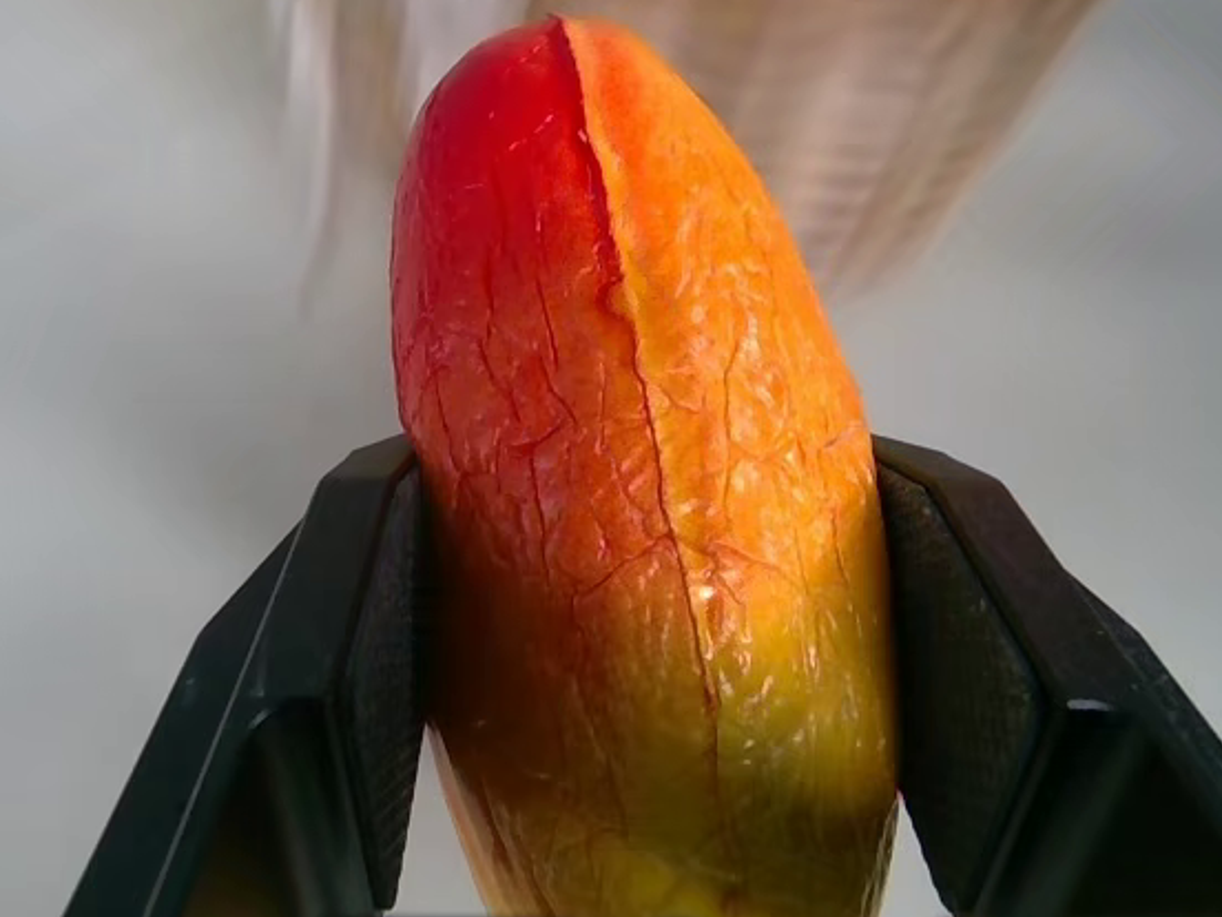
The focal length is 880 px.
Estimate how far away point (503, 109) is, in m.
0.081
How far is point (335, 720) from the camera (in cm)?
5.9
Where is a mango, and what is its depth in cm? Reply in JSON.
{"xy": [663, 707], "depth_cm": 6.5}
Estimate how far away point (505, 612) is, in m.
0.072
